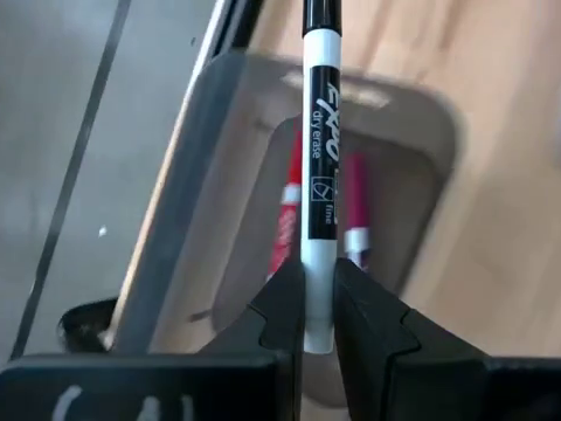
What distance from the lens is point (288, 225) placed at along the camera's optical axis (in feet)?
0.825

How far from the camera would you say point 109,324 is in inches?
13.31

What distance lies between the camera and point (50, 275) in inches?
68.74

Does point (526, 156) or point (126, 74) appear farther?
point (126, 74)

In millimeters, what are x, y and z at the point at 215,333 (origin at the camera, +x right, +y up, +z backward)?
(-48, -91, -280)

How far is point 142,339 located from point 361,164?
8.51 inches

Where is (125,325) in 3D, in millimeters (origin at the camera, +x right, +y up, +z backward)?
(-121, -90, -296)

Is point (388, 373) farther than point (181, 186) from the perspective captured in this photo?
No

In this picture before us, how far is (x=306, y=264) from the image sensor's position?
100 millimetres

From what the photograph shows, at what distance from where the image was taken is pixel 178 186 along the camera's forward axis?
0.952 ft

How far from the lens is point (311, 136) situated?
0.336 ft

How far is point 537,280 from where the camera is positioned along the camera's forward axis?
19.6 cm

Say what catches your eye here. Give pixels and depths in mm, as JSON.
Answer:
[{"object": "small grey bin", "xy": [428, 129], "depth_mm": 228}, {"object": "white marker", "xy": [319, 152], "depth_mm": 102}]

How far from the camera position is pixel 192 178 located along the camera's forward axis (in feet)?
0.959

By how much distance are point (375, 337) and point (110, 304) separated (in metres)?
0.340

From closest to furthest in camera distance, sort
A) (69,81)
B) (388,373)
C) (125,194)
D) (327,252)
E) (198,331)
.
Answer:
(388,373) < (327,252) < (198,331) < (125,194) < (69,81)

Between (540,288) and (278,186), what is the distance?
0.168 meters

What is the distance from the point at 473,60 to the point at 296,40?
12.2 centimetres
